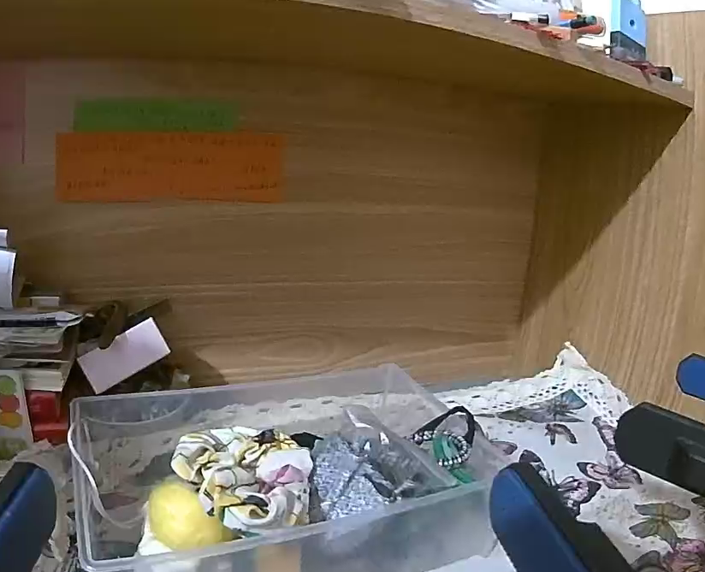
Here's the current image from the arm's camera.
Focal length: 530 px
From this vantage point, how far off is the surface at column 673, row 196? Use a full sentence.
=> The camera is 43 centimeters from the surface at column 673, row 196.
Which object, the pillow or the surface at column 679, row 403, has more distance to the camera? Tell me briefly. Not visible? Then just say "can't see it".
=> can't see it
At which pixel can you see a yellow soft ball, and how far away, in centimeters? Not visible? Then just say "can't see it".
=> column 180, row 515, 23 centimeters
Depth comparison between the silver-grey pouch and the surface at column 696, row 315: which is farther? Tell me briefly. Not visible? Then just say "can't see it".
=> The surface at column 696, row 315 lies farther out.
